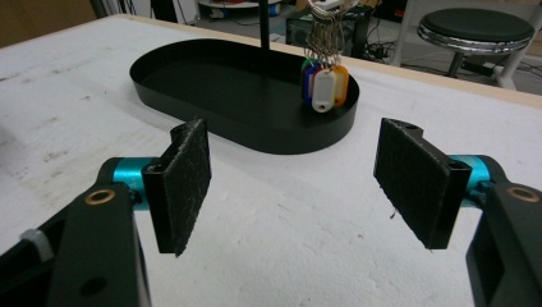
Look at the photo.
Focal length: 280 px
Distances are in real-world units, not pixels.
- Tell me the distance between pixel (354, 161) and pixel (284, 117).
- 0.095m
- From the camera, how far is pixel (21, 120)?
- 0.324m
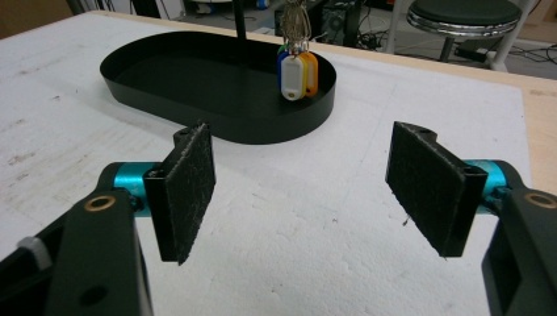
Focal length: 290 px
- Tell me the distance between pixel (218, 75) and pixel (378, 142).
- 0.221m
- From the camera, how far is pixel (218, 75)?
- 0.368m
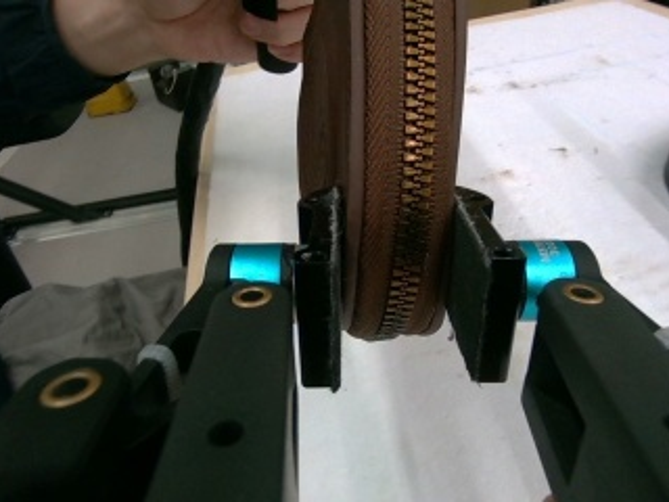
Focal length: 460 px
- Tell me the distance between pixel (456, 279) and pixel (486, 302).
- 0.016m
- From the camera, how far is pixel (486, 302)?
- 0.084m
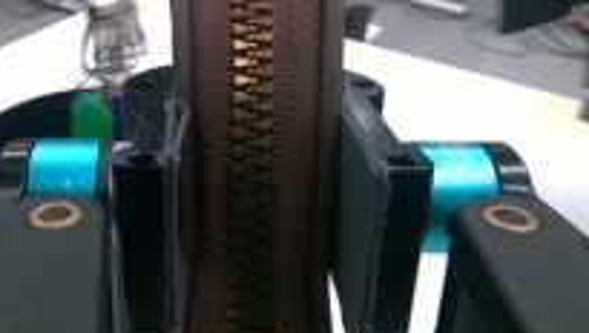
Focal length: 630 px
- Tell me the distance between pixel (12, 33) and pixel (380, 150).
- 2.124m
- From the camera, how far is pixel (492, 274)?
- 0.067m
